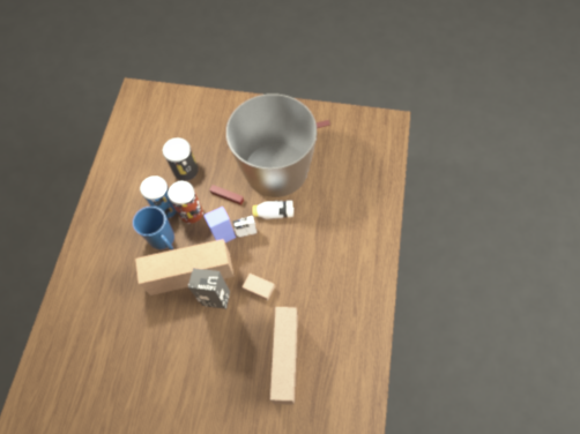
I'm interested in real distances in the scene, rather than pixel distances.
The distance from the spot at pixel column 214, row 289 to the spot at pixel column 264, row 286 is 6.8 inches.
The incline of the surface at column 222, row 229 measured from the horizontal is 89°.
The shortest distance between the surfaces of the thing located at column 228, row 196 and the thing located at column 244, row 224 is 3.0 inches.
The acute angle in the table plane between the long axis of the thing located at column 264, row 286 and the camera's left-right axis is 25°.
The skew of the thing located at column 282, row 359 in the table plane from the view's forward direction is 7°.
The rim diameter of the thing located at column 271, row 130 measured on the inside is 8.8 inches.
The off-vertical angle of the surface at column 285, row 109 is 6°.
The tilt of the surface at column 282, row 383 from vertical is 90°.
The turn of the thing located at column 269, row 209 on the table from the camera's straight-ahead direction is 88°.
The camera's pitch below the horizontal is 63°.
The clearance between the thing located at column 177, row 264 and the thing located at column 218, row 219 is 1.2 inches.
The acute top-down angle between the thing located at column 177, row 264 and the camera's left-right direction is 13°.
